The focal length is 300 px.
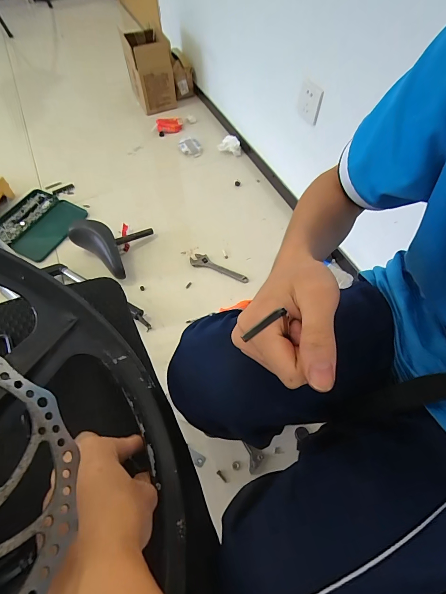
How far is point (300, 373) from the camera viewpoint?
18.5cm

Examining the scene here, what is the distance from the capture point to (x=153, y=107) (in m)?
1.342

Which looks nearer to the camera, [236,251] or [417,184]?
[417,184]

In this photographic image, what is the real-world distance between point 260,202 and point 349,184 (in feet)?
2.589

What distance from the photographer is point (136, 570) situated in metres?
0.165

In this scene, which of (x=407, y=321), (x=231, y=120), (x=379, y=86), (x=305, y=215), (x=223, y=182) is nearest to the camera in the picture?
(x=305, y=215)

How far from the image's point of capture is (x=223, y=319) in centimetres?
31.6

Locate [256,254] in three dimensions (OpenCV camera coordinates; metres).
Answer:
(0.106, -0.136, 0.969)

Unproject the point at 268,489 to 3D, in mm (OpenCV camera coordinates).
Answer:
(45, 190, 299)

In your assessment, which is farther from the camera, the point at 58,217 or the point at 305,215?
the point at 58,217

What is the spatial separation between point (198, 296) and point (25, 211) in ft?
2.327

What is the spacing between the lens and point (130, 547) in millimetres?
176

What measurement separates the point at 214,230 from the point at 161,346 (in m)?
0.432

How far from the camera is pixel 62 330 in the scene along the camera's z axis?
0.295m

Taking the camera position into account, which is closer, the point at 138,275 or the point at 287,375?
the point at 287,375

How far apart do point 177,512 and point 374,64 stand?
97.4cm

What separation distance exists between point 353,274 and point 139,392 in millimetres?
722

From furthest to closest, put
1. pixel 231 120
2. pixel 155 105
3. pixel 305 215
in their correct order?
pixel 155 105, pixel 231 120, pixel 305 215

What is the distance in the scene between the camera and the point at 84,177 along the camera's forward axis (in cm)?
125.3

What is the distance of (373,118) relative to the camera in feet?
0.978

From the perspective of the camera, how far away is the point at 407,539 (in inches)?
9.48

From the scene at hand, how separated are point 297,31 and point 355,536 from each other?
0.820 m

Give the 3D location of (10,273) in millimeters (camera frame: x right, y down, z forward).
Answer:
(-198, -22, 283)
